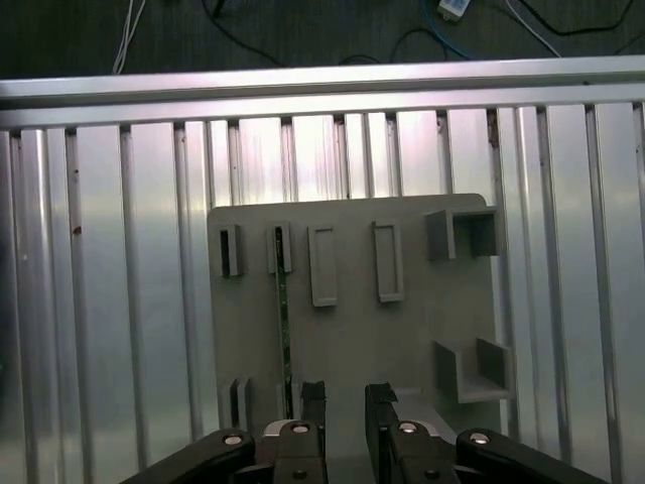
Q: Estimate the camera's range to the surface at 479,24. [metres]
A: approx. 1.164 m
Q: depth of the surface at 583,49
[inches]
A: approx. 46.3 in
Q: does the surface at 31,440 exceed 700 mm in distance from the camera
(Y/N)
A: N
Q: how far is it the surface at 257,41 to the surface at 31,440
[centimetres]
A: approx. 112.4 cm
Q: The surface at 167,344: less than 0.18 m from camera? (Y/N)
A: N
